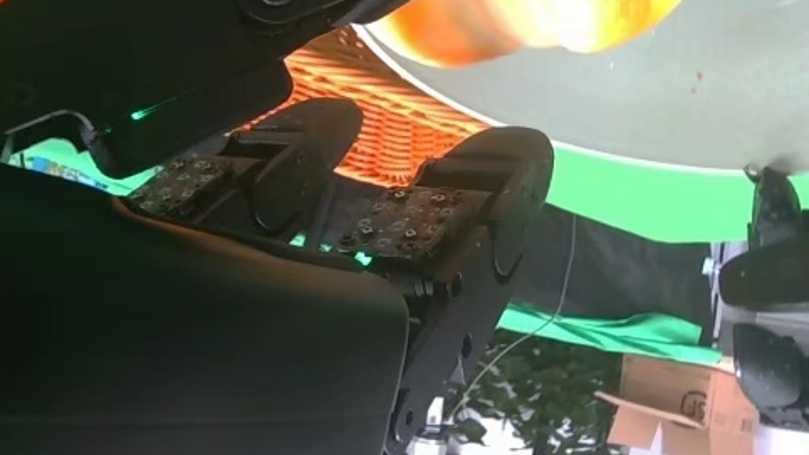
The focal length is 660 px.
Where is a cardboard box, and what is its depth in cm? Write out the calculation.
Location: (694, 403)
Edges: (618, 413), (755, 424)
Apparent size = √((755 - 618)² + (424 - 413)²) = 137 px
Real size ≈ 42.1 cm
Depth = focal length × real size / apparent size = 660 × 42.1 / 137 = 202.8 cm
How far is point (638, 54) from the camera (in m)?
0.271
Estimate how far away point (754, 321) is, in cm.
23.2
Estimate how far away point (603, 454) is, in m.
4.090
